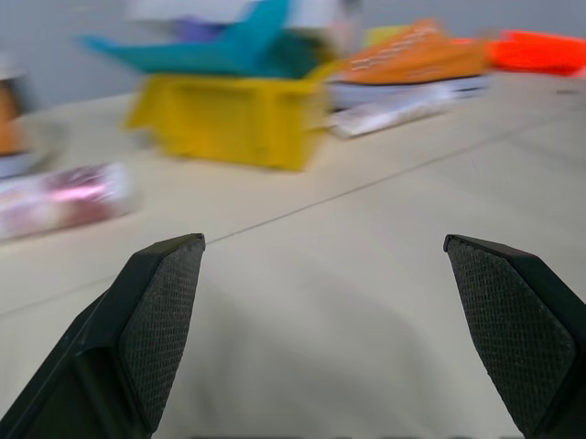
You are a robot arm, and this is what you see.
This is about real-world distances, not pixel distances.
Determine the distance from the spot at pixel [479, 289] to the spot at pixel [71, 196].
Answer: The vector from the spot at pixel [479, 289] to the spot at pixel [71, 196] has a length of 9.5 inches.
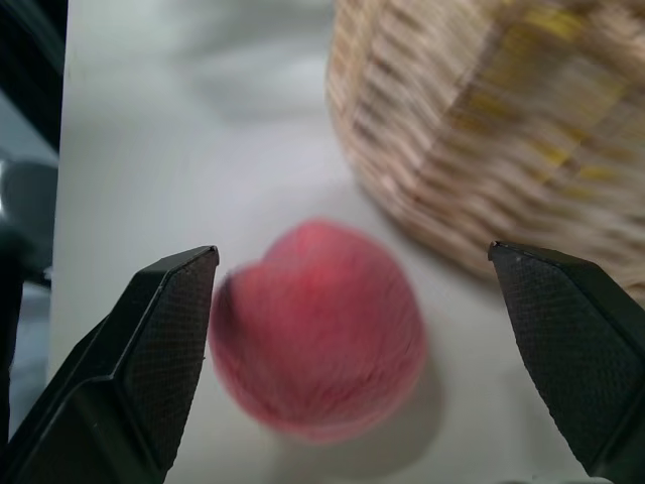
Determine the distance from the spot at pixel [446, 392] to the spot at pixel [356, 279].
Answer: The vector from the spot at pixel [446, 392] to the spot at pixel [356, 279] has a length of 2.1 inches.
